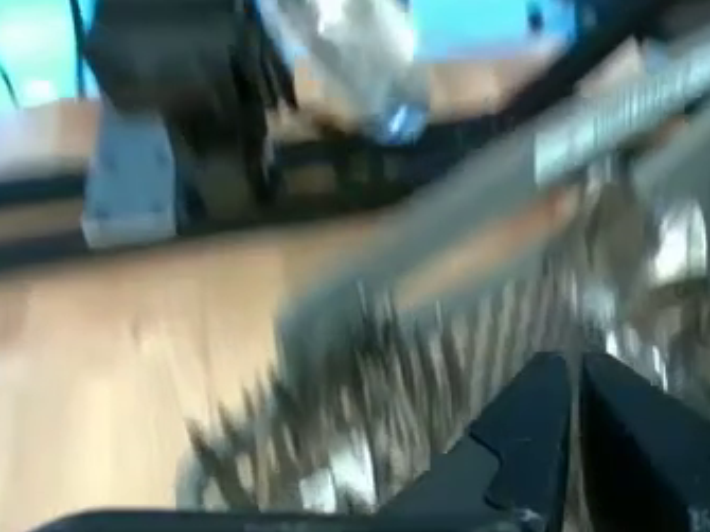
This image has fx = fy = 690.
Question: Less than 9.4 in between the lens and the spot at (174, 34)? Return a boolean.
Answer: False

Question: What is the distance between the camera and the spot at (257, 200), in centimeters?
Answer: 44.2 cm

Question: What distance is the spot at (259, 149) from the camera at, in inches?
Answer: 16.7 in

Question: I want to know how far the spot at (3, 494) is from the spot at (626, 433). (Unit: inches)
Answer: 14.1 in

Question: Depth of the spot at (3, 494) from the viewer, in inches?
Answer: 14.2 in

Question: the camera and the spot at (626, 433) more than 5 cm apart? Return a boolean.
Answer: True

